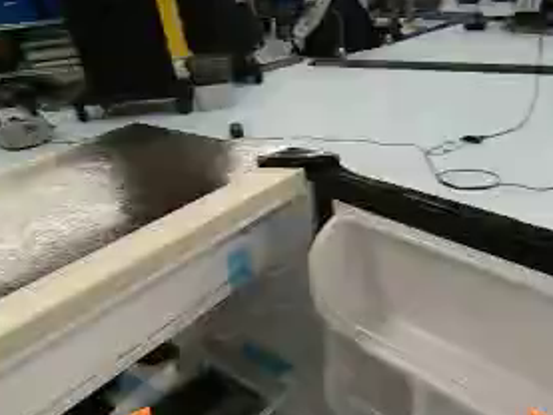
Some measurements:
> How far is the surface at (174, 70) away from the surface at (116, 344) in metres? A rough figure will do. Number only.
4.2
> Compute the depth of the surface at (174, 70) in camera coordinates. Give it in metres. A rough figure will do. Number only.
4.5
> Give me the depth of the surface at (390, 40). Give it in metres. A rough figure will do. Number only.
6.0
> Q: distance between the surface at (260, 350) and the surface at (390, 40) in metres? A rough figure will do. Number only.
5.8
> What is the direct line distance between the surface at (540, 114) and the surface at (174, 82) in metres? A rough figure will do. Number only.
2.9
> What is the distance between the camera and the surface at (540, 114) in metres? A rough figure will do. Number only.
3.2
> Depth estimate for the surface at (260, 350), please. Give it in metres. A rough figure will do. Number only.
0.8
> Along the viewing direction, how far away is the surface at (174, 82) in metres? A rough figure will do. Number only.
4.5
